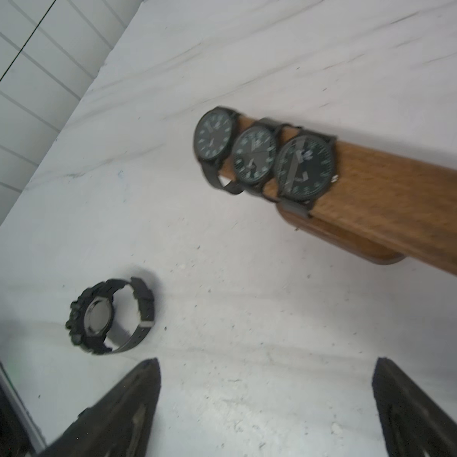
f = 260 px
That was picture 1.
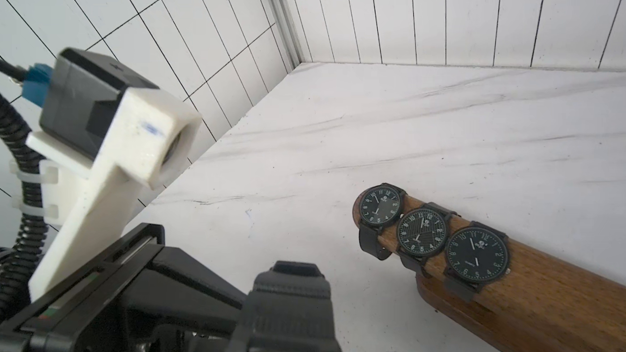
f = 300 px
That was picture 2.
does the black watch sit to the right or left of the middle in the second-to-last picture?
right
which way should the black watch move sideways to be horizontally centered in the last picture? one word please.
left
